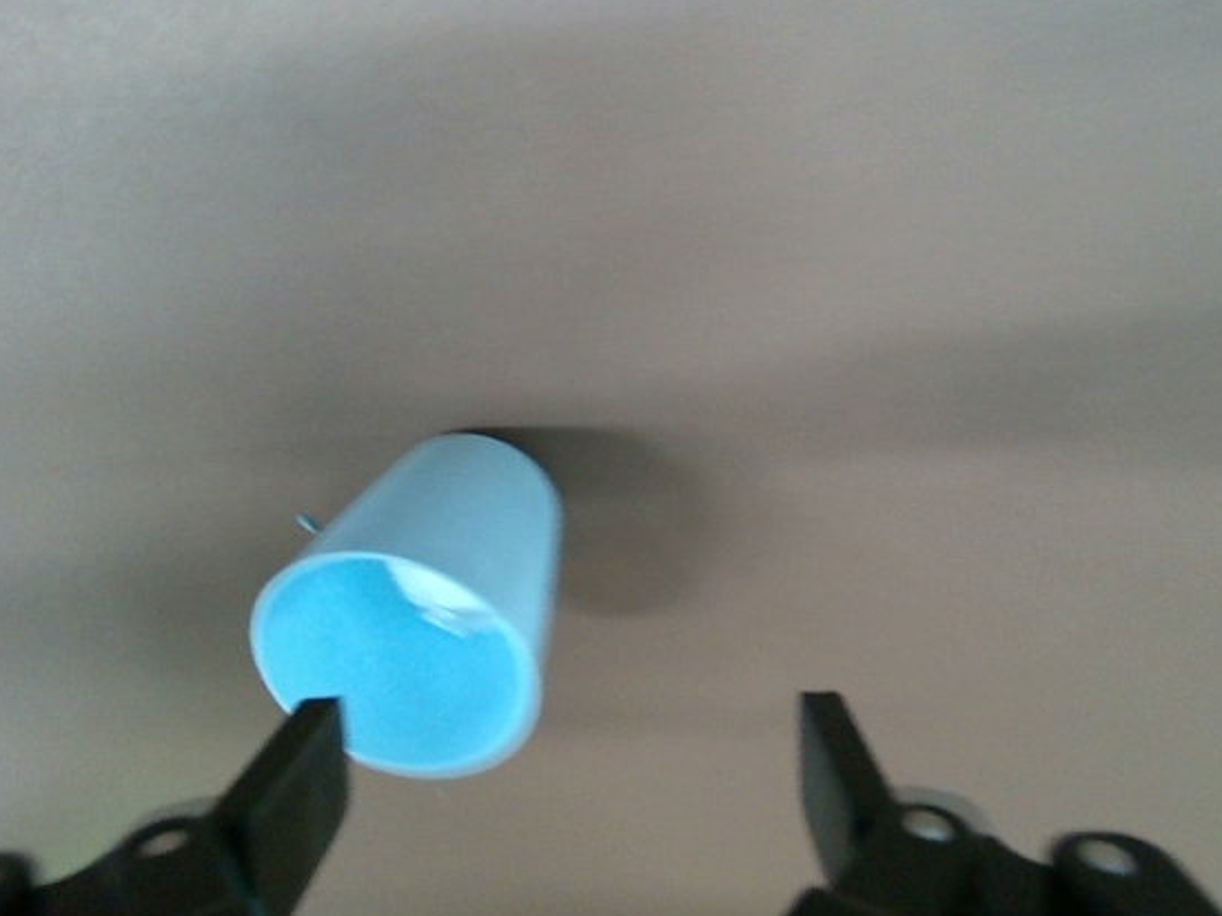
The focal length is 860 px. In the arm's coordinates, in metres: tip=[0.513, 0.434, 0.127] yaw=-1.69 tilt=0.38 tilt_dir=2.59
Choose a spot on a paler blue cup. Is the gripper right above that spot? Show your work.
Paler blue cup: pixel (442, 686)
Where the gripper would land: (657, 417)
Offset right in the image: about -0.051 m
Offset up in the image: about -0.051 m
Image right, in the arm's axes = (cos(yaw), sin(yaw)) = (cos(-1.69), sin(-1.69)) = (-0.119, -0.993)
Image up, in the arm's axes = (-sin(yaw), cos(yaw)) = (0.993, -0.119)
Move = offset right * image right + offset up * image up = -0.051 * (-0.119, -0.993) + (-0.051) * (0.993, -0.119) = (-0.045, 0.057) m
Goal = tip + move = (0.513, 0.434) + (-0.045, 0.057) = (0.468, 0.491) m
Length of the move = sqrt((-0.045)^2 + 0.057^2) = 0.073 m
Lined up (within 0.02 m)? 0.073 >= 0.02, so no
